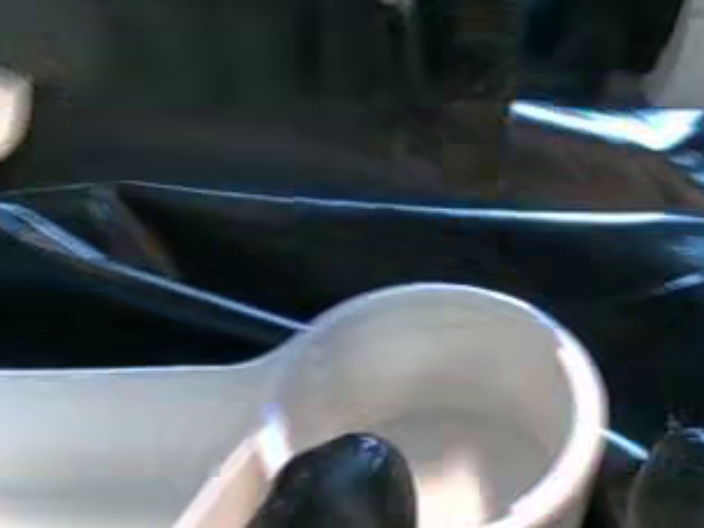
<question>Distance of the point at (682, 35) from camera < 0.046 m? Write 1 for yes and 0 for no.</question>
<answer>0</answer>
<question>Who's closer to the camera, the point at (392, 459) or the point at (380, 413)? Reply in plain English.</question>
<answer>Comparing the point at (392, 459) and the point at (380, 413), the smaller distance from the camera belongs to the point at (392, 459).</answer>
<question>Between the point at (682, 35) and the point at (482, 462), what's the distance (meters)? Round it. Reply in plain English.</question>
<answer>The 3D distance between the point at (682, 35) and the point at (482, 462) comes to 0.07 m.</answer>
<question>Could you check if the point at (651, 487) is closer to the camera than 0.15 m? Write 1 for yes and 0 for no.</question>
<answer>1</answer>
